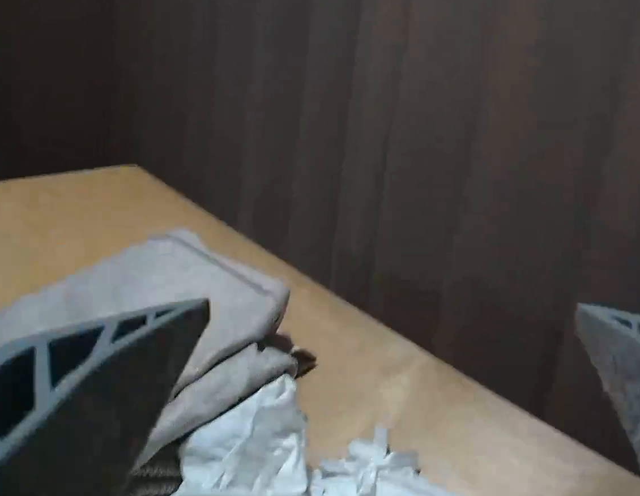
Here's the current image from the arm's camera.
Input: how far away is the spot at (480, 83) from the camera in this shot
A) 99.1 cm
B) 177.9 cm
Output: A
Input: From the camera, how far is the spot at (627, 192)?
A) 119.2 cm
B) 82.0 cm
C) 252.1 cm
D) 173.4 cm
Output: B
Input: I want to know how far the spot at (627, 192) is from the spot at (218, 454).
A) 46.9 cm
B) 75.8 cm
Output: B
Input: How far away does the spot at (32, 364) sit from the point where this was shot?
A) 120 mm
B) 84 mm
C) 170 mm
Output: B
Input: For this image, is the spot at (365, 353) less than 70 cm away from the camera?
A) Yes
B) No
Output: A
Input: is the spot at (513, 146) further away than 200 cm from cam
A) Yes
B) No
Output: B
